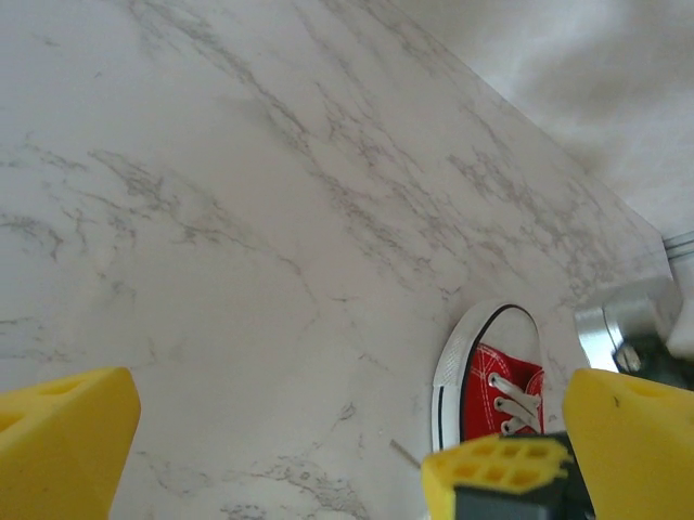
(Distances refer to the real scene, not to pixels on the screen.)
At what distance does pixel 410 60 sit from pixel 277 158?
234 mm

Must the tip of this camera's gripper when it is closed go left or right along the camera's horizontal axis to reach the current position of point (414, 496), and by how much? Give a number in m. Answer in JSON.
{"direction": "right", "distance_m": 0.043}

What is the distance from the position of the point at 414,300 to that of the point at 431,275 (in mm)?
32

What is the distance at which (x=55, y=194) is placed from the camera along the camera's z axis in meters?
0.204

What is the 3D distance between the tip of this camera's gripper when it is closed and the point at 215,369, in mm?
145

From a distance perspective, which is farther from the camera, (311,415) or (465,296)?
(465,296)

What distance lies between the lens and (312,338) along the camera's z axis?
0.857 feet

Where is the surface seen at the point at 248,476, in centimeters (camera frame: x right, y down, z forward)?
(-4.9, 11.0, 21.2)

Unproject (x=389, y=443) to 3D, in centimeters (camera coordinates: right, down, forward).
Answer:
(2.8, 11.8, 26.8)

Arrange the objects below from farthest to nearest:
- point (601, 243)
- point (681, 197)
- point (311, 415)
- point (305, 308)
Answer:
point (681, 197) > point (601, 243) > point (305, 308) > point (311, 415)

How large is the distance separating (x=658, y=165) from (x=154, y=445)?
730 mm

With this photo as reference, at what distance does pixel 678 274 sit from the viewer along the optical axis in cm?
76.5

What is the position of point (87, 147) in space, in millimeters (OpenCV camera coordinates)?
(-135, -58, 219)

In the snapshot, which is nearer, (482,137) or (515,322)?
(515,322)

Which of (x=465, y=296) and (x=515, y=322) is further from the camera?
(x=465, y=296)

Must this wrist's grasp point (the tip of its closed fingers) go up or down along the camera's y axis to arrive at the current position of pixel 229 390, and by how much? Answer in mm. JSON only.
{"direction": "down", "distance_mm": 40}

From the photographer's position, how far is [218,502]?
0.200 m

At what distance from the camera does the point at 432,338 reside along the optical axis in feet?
1.058

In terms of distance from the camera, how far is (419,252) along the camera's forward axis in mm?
347

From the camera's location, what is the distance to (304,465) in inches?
9.09

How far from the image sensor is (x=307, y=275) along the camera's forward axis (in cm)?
27.5

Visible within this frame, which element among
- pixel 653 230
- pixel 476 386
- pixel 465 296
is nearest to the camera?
pixel 476 386

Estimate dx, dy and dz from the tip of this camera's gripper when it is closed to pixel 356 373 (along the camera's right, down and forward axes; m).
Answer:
(0.006, 0.044, 0.176)

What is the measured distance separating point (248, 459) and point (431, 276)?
19.7 cm

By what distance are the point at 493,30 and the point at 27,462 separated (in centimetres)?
54.6

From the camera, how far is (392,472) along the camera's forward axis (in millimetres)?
262
